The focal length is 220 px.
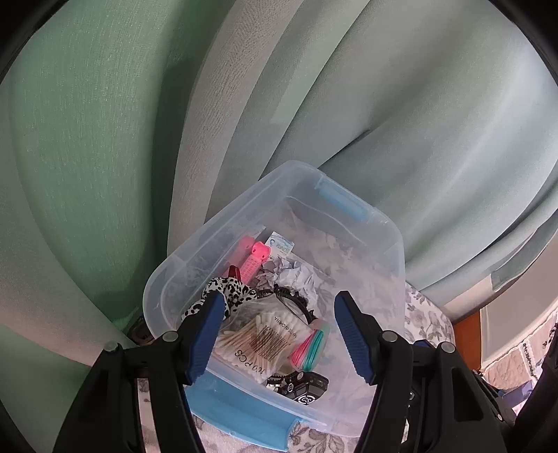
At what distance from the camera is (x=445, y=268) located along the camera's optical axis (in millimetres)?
343

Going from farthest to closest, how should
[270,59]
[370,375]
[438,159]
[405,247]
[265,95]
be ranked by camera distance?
[405,247], [438,159], [265,95], [270,59], [370,375]

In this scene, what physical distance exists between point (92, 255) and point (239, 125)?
0.240 meters

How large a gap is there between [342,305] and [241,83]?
18.3 cm

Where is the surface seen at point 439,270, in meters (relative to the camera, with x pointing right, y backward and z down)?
(0.342, -0.354, 0.066)

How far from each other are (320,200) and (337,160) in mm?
74

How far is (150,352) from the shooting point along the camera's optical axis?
6.2 centimetres

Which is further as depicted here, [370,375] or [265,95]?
[265,95]

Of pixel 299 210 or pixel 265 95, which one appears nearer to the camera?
pixel 265 95

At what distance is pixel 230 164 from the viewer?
22.4cm

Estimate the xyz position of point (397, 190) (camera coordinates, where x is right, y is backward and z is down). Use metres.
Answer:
(0.187, -0.291, -0.076)

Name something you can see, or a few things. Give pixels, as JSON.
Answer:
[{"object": "leopard scrunchie", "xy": [226, 292]}, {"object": "clear plastic bin", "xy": [391, 244]}, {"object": "black toy car", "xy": [303, 385]}, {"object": "pink clip", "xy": [255, 259]}]

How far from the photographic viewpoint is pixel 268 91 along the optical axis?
16.9cm

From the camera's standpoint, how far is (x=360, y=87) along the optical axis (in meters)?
0.207

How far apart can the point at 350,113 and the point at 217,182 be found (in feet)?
0.644

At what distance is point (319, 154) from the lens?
0.296 metres

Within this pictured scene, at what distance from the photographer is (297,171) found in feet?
0.907

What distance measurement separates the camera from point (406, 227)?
341 millimetres
